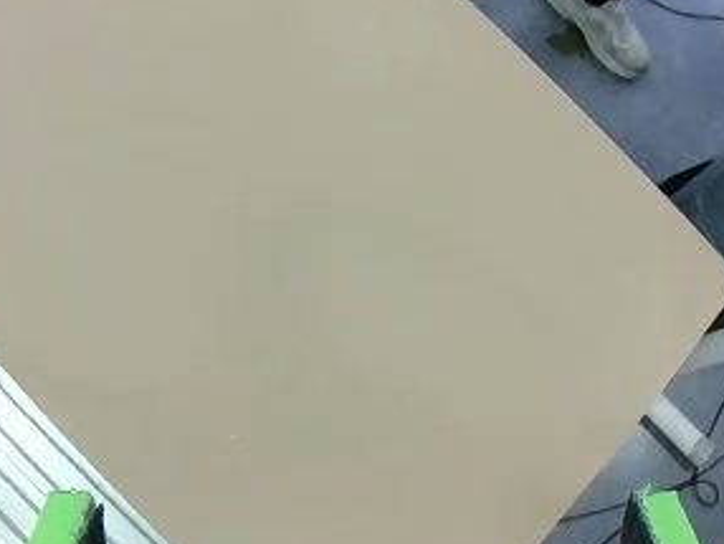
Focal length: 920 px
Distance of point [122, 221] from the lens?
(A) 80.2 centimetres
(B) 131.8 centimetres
(A)
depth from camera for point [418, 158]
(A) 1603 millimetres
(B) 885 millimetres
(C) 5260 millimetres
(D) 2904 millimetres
(B)
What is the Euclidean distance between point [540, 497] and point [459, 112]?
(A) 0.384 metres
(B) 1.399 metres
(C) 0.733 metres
(A)
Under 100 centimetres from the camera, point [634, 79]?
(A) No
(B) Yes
(A)
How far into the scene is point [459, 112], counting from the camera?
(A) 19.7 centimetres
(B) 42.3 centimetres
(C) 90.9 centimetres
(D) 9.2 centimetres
(C)
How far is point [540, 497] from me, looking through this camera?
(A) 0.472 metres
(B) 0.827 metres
(B)
